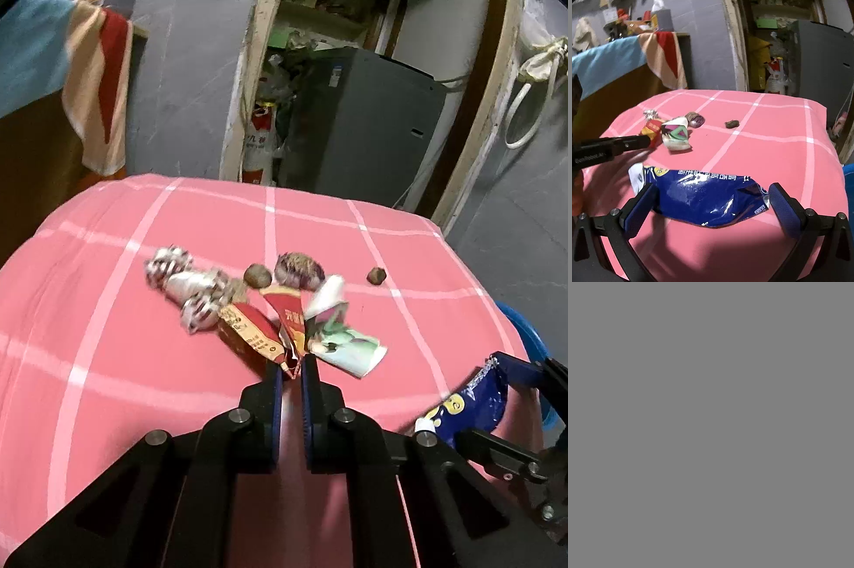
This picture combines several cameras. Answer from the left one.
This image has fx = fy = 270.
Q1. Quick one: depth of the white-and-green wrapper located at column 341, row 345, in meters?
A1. 0.155 m.

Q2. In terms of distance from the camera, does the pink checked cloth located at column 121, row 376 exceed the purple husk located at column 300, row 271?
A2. No.

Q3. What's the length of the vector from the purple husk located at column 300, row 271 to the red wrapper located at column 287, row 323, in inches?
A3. 2.9 in.

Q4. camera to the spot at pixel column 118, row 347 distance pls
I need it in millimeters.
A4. 118 mm.

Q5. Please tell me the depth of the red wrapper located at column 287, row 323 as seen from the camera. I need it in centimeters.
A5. 12.2 cm.

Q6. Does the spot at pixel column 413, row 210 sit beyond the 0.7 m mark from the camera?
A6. Yes.

